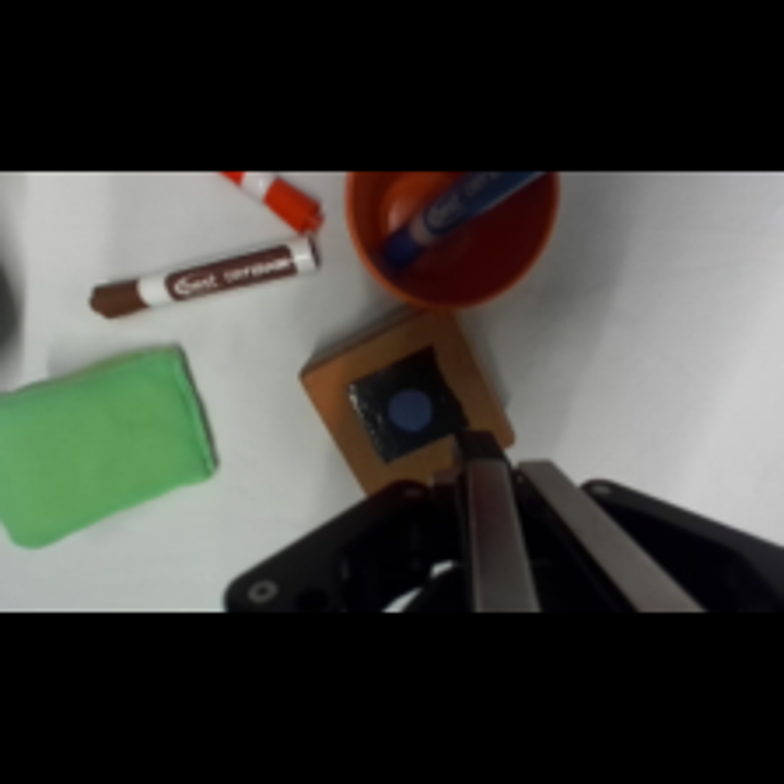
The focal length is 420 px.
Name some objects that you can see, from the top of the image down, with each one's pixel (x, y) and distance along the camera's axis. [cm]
1. blue marker: [477, 194]; 16.7 cm
2. red marker: [285, 201]; 22.0 cm
3. brown marker: [295, 257]; 22.5 cm
4. orange bowl: [477, 264]; 21.6 cm
5. wooden block: [327, 379]; 22.2 cm
6. green cloth: [124, 432]; 23.3 cm

